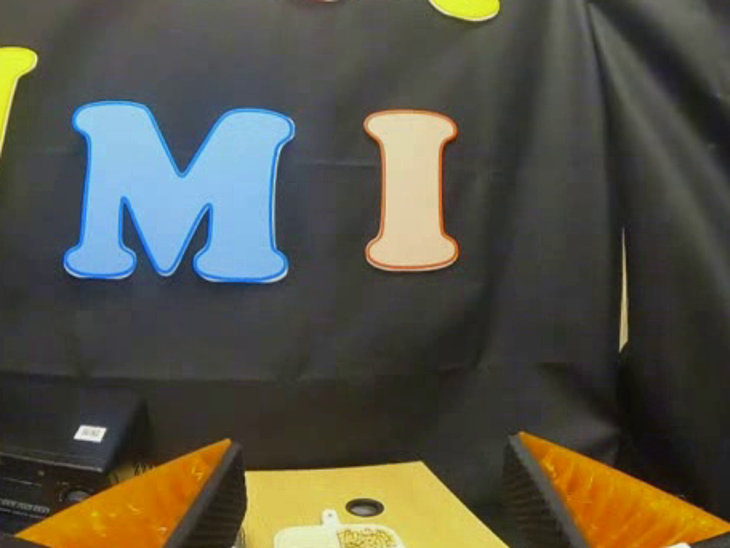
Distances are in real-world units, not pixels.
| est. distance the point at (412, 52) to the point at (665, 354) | 72 cm |
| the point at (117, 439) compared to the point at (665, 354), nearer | The point at (117, 439) |
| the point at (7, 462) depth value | 36 cm |
